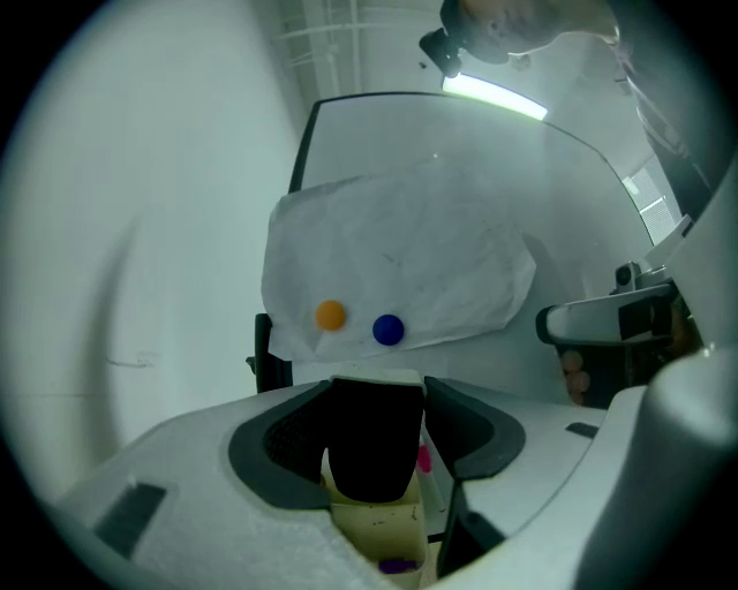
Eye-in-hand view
Between point 444,312 and the eraser at 371,448, the greater distance from the camera belongs to point 444,312.
The distance from the camera to point 514,355 comes out to 0.149 metres.
Along the camera's viewing axis, point 330,221 is 0.192 metres out.
The vector from point 467,234 to the eraser at 371,448 has a length of 0.206 metres.
Along the camera's viewing axis, point 436,246 is 0.172 metres out.
Point 314,335 appears at a camera distance of 0.168 metres.
